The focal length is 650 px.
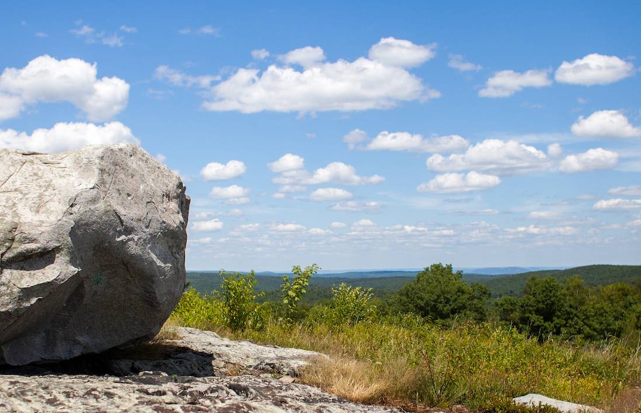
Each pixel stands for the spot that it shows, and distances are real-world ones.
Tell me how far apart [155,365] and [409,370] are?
9.96 ft

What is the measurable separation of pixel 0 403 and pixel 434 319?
2932 centimetres

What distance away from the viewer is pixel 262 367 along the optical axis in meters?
8.43

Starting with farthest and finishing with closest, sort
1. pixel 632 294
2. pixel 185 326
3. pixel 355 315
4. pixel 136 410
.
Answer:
pixel 632 294 > pixel 355 315 > pixel 185 326 > pixel 136 410

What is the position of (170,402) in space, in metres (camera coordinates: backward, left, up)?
(-5.19, 1.23, -1.61)

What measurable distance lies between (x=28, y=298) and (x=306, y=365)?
3.87 meters

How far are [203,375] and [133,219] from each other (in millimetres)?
2135

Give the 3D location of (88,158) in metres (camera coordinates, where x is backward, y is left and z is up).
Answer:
(-6.51, 2.32, 0.46)

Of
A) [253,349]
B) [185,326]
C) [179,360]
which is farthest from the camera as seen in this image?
[185,326]

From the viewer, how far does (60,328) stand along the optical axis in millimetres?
6711

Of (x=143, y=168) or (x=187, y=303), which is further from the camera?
(x=187, y=303)

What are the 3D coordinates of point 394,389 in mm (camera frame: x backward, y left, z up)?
(-7528, -874, -2174)

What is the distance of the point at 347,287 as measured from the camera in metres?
16.1

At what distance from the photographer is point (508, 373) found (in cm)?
849

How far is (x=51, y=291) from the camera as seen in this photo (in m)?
5.86

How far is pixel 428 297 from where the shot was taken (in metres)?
35.4

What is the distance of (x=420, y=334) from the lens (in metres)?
10.6

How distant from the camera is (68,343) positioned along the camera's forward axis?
22.2 feet

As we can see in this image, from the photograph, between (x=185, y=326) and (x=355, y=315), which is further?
(x=355, y=315)

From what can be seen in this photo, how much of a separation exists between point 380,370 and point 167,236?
3.19 meters

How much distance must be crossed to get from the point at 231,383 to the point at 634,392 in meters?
4.54

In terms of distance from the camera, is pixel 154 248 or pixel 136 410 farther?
pixel 154 248

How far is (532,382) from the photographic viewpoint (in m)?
8.30
